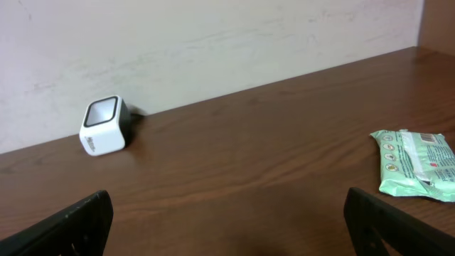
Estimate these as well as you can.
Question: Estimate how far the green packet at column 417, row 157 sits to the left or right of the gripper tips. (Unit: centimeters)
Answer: Right 22.8 cm.

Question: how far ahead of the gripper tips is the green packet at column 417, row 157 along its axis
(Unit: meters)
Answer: 0.163 m.

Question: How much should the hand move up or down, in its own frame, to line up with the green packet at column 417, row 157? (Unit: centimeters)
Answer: Down 7.5 cm.

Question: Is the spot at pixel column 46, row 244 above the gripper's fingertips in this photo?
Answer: No.

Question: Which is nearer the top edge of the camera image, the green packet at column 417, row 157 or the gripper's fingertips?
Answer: The green packet at column 417, row 157.

